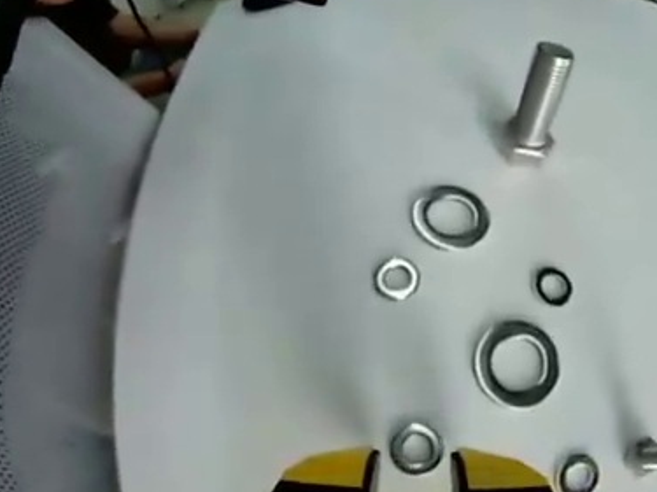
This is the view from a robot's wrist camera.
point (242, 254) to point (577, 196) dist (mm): 166
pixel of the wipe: Wipe not visible
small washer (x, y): (416, 447)
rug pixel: No rug in this image
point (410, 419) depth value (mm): 119
